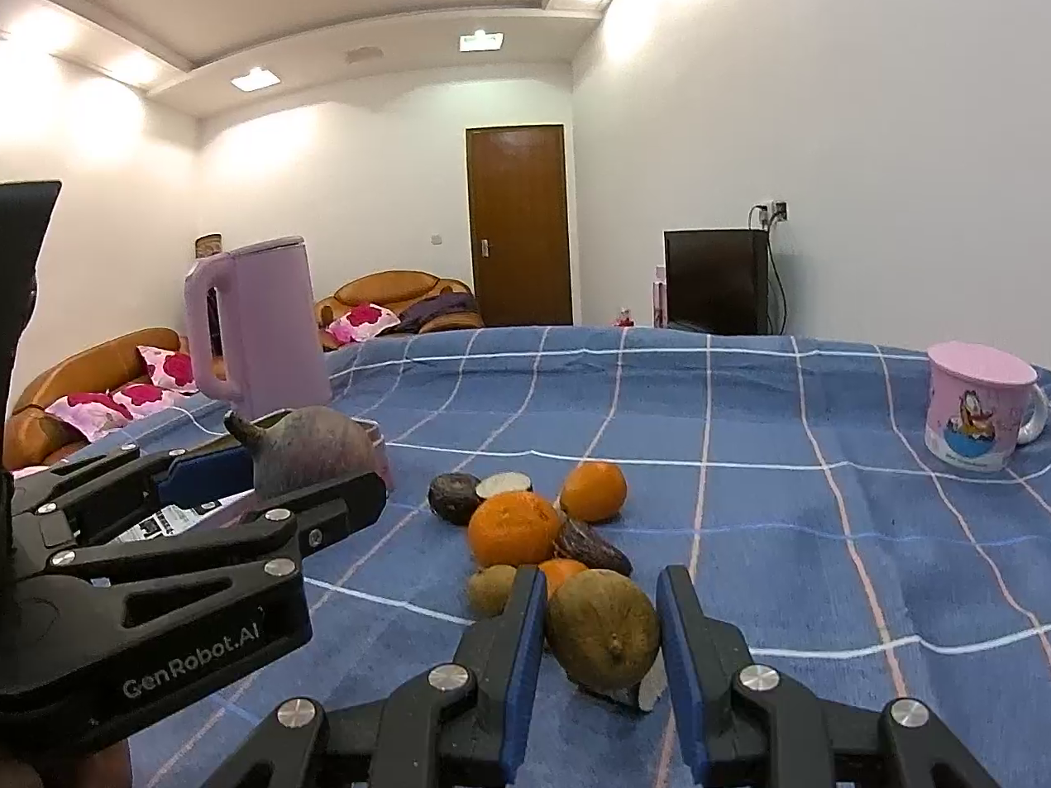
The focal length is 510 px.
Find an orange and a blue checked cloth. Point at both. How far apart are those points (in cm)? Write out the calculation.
Orange: pixel (515, 527), depth ≈ 23.7 cm
Blue checked cloth: pixel (933, 597), depth ≈ 20.0 cm
Difference in the image plane ≈ 20.5 cm
Depth difference = 23.7 - 20.0 = 3.7 cm
Straight-line distance = √(difference in the image plane² + depth difference²) = √(20.5² + 3.7²) = 20.8 cm
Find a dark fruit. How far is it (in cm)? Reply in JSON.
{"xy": [451, 497], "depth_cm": 28.9}
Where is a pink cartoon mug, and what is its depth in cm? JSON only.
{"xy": [984, 392], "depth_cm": 29.8}
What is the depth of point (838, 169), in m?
1.232
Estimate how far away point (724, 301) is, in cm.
179.8
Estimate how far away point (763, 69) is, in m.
1.396
